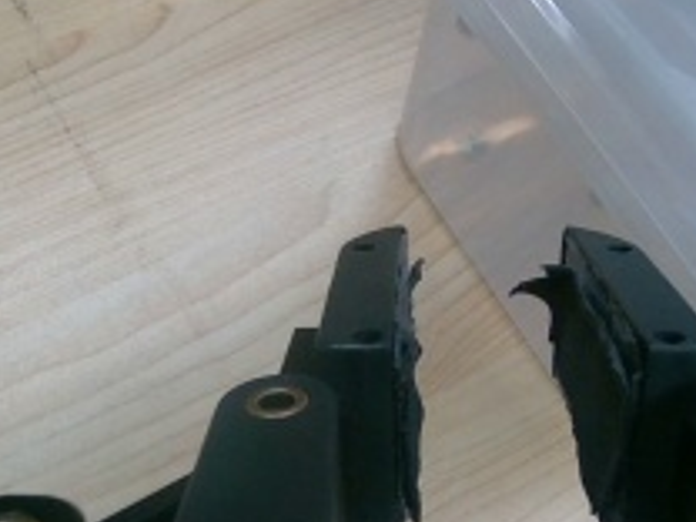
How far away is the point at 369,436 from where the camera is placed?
84 millimetres

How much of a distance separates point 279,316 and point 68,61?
0.402 feet

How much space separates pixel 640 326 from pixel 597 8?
100 mm

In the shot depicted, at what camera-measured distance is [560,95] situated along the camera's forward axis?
0.170m

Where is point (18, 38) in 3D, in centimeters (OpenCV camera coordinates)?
(-11.7, -8.0, 28.1)

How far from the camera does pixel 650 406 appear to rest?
0.077m

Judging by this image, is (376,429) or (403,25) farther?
(403,25)

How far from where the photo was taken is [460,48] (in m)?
0.207

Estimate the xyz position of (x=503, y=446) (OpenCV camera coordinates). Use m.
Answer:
(0.052, 0.062, 0.235)

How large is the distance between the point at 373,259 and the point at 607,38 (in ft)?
0.287

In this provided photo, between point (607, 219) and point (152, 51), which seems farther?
point (152, 51)

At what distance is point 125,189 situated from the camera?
26.0 cm

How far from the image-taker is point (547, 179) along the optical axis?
0.193 meters

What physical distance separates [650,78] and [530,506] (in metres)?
0.141

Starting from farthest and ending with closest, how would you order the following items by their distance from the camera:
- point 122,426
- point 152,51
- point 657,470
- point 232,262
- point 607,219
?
point 152,51
point 232,262
point 122,426
point 607,219
point 657,470

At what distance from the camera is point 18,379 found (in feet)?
0.763

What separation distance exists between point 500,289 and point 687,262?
0.101 m

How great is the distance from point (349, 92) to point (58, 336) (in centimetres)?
13.5

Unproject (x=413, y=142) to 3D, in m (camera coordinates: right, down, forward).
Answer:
(0.024, -0.042, 0.260)

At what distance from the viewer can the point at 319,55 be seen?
28.9cm

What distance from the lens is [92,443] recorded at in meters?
0.227

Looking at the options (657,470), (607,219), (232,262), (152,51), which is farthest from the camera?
(152,51)

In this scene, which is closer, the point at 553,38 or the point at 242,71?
the point at 553,38
